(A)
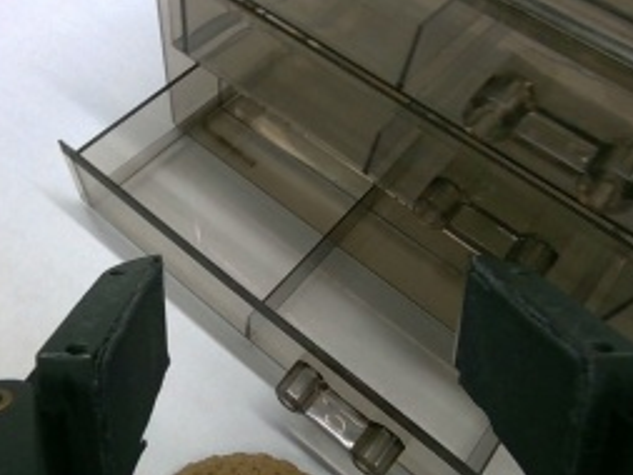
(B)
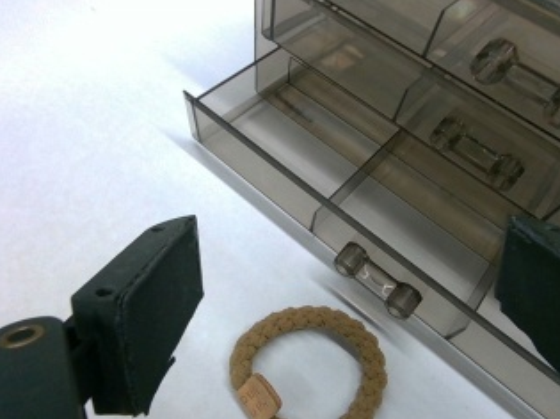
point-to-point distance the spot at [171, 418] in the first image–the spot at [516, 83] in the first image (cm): 12.3
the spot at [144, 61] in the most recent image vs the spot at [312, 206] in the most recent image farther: spot at [144, 61] in the most recent image
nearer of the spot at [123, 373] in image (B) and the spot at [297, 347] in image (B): spot at [123, 373] in image (B)
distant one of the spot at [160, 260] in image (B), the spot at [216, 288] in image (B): spot at [216, 288] in image (B)
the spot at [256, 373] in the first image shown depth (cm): 16.4
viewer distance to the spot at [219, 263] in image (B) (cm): 16.7
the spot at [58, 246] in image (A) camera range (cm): 17.7
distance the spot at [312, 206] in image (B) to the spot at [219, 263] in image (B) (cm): 4.6
